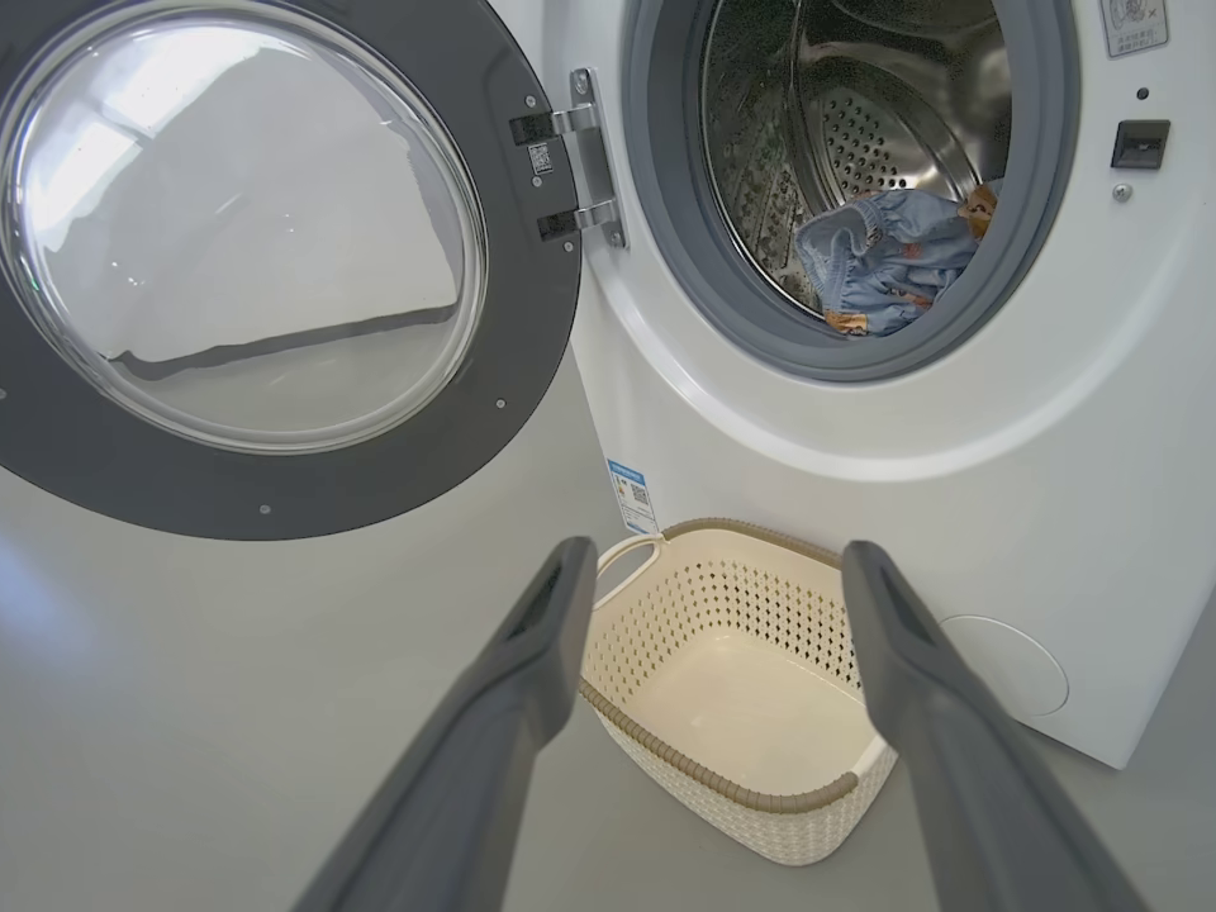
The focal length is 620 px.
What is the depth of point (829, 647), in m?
0.563
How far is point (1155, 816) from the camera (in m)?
0.437
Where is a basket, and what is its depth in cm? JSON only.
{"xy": [720, 666], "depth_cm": 61.5}
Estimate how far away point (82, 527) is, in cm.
101.4
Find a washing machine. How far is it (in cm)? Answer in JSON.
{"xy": [280, 219], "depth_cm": 39.1}
